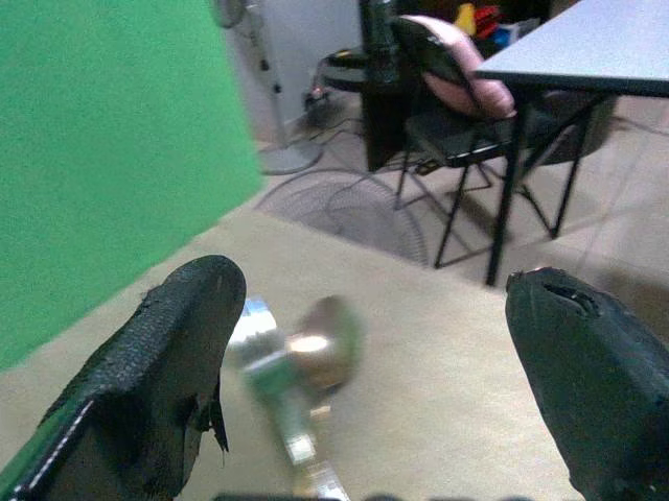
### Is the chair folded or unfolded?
Unfolded and standing upright.

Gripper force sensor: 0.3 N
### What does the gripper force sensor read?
The gripper force sensor reads 0.3 N.

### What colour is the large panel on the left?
The large panel on the left is green.

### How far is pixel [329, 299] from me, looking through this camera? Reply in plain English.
The camera sees pixel [329, 299] at a depth of 265 millimetres.

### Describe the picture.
Two dark gripper fingers reach over a beige surface with a blurry fork and spoon on it, next to a green panel, with a chair, a table and a fan stand on a tiled floor behind.

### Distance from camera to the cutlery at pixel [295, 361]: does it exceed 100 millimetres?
yes

